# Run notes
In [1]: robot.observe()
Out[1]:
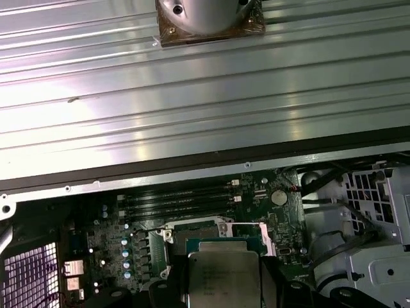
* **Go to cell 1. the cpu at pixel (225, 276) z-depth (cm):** 14.2
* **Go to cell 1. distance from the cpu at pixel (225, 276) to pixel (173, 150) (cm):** 25.2
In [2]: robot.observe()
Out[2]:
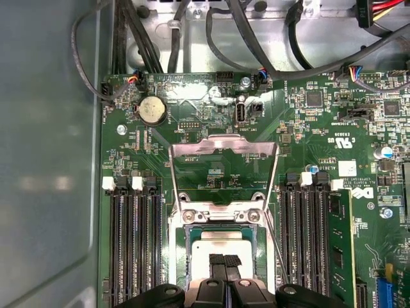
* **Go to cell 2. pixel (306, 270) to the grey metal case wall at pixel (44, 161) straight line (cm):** 18.2
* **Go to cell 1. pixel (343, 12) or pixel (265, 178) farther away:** pixel (343, 12)
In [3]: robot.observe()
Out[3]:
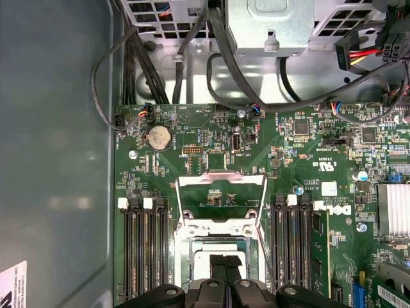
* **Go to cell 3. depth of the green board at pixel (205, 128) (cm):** 22.2
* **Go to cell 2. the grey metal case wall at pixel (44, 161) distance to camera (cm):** 13.2
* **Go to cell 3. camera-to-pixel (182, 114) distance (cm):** 22.3
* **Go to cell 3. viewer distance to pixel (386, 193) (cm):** 20.5
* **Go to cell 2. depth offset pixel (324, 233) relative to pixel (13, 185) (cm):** 6.9
